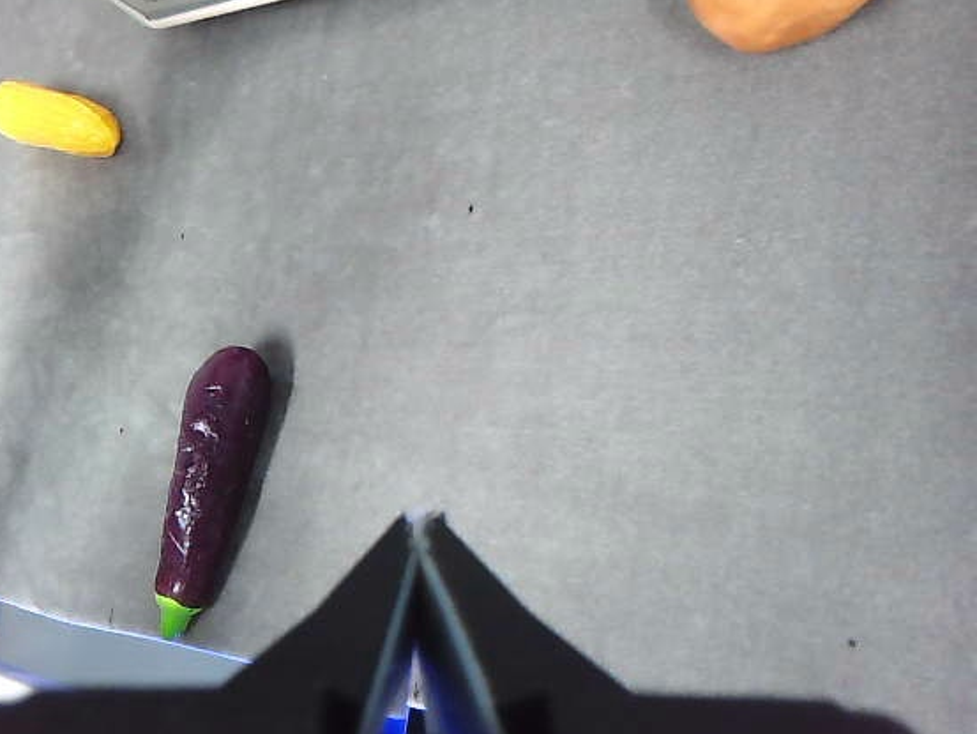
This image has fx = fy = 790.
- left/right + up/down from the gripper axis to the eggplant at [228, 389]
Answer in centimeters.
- 11 centimeters to the left; 9 centimeters down
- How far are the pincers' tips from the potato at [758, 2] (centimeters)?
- 30 centimeters
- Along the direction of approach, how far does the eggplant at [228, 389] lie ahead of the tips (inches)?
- 12 inches
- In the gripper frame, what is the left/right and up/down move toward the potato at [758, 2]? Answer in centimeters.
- 14 centimeters to the right; 10 centimeters up
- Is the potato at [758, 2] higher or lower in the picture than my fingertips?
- higher
